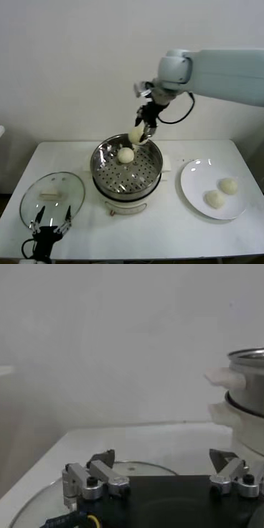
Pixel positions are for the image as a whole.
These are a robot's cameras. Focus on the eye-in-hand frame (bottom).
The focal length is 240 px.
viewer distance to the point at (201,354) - 64.4 centimetres
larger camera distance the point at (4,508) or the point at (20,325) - the point at (20,325)
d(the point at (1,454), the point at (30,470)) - 36.3 centimetres
